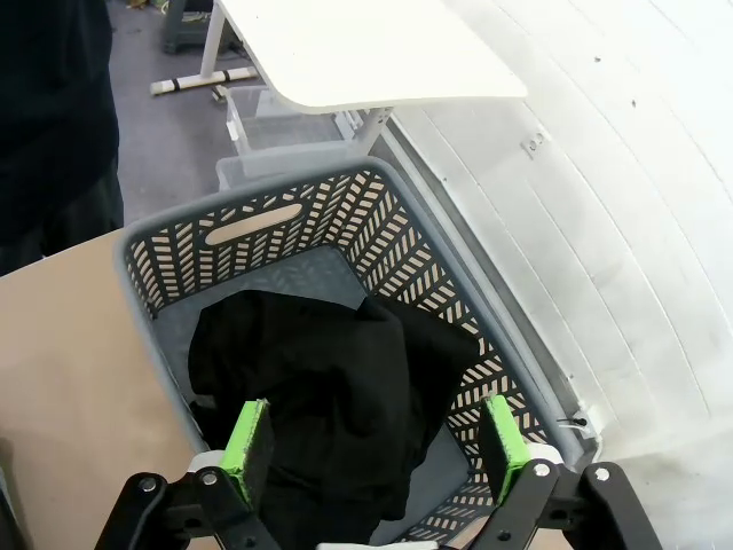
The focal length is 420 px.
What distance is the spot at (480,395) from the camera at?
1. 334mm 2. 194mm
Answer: 1
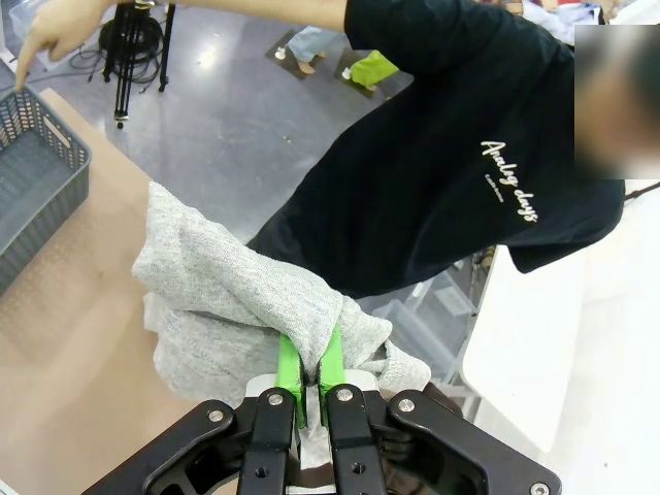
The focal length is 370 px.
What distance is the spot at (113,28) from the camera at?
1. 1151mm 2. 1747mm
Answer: 1
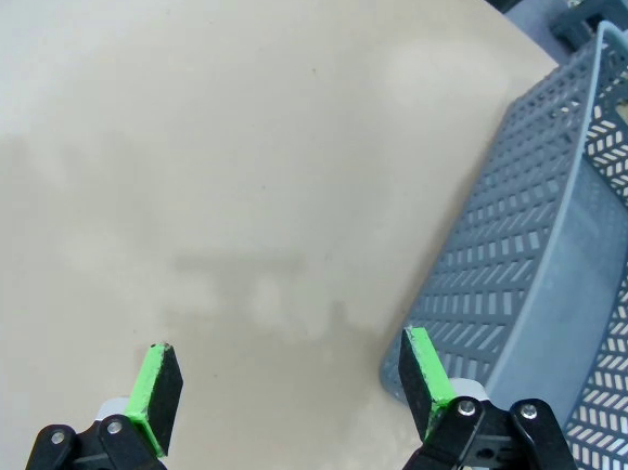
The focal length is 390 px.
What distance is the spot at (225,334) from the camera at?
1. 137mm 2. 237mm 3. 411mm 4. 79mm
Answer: 2
